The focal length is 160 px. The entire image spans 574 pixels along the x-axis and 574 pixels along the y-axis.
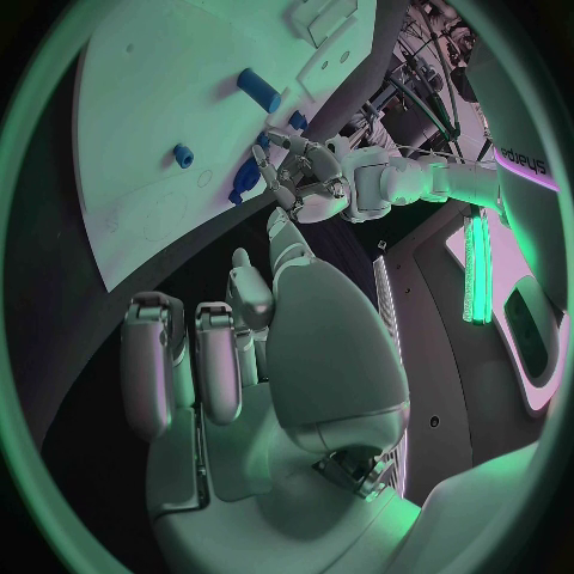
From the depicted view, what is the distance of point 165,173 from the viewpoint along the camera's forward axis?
0.11 meters

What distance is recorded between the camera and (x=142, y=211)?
11.8 cm

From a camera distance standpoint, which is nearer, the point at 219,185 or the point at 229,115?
the point at 229,115

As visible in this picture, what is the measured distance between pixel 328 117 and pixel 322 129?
5.2 centimetres

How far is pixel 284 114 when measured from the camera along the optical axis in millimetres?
194

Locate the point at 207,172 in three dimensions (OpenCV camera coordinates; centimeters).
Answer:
(-9.6, -11.4, 17.3)

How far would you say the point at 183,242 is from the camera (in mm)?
260

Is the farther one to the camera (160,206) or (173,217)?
(173,217)

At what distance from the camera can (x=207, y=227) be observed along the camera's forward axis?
1.014 feet

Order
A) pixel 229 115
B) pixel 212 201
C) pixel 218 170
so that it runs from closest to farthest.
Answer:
1. pixel 229 115
2. pixel 218 170
3. pixel 212 201

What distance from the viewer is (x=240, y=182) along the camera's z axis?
0.25 metres

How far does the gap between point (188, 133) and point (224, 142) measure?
6.3 cm

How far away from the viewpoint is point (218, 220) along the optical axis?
333 millimetres

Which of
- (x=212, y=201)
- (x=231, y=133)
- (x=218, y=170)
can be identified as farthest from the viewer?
(x=212, y=201)

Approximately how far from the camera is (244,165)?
234 millimetres

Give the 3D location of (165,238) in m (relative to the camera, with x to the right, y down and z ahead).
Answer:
(-0.168, -0.053, 0.191)

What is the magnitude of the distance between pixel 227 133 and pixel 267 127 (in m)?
0.09

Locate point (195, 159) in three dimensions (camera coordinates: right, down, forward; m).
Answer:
(-0.093, -0.106, 0.136)

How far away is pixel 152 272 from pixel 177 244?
0.193 feet

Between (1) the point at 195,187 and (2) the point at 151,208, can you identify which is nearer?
(2) the point at 151,208

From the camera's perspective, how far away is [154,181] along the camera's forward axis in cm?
10.6

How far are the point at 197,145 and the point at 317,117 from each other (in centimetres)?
33.5

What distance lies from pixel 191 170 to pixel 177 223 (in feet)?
0.25
